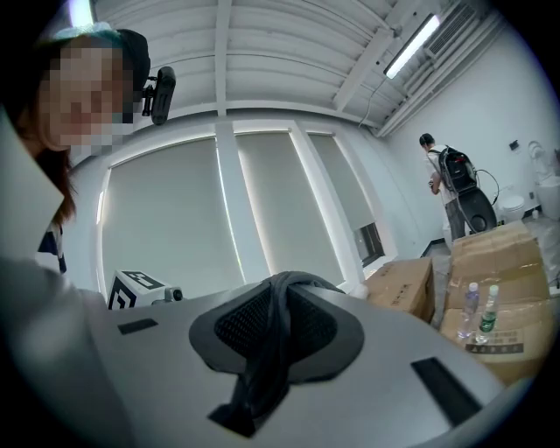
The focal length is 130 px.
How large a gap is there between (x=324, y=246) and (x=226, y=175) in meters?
1.192

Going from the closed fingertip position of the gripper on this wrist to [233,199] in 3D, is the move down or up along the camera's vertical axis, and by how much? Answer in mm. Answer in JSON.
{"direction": "up", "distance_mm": 226}

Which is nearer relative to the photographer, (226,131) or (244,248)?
(244,248)

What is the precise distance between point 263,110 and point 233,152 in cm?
80.1

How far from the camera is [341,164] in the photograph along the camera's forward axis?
1.713 m

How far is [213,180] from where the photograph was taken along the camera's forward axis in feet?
3.995

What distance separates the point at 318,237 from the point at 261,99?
67.44 inches

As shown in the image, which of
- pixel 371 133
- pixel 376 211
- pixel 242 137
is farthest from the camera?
pixel 371 133

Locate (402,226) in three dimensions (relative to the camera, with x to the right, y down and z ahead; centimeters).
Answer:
(178.0, 8.9, 154.5)

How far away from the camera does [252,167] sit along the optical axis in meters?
1.337

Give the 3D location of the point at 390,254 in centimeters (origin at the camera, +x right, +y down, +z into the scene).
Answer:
(147.9, 46.4, 147.4)

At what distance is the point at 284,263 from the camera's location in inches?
45.98

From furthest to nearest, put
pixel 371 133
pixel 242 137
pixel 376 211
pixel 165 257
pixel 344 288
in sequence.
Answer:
pixel 371 133 → pixel 376 211 → pixel 242 137 → pixel 344 288 → pixel 165 257

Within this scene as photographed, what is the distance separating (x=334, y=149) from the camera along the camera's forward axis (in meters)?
1.781

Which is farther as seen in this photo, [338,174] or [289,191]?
[338,174]

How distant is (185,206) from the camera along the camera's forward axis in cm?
106.4

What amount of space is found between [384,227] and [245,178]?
1835 mm

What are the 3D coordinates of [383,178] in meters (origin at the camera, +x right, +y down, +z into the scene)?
(1.576, -0.655, 1.704)

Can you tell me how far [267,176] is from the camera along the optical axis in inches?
53.44

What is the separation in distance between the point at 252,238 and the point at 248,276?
0.291 m

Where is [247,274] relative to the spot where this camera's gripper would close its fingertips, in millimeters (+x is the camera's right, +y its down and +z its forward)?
(-257, 356, 832)

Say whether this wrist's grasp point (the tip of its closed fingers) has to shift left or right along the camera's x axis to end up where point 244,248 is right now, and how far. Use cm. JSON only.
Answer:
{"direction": "left", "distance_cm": 28.4}

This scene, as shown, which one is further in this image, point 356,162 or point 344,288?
point 356,162

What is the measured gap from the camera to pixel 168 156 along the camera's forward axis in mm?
1122

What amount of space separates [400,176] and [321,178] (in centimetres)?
192.8

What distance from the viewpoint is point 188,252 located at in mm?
976

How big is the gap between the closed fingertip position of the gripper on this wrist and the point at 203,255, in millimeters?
1149
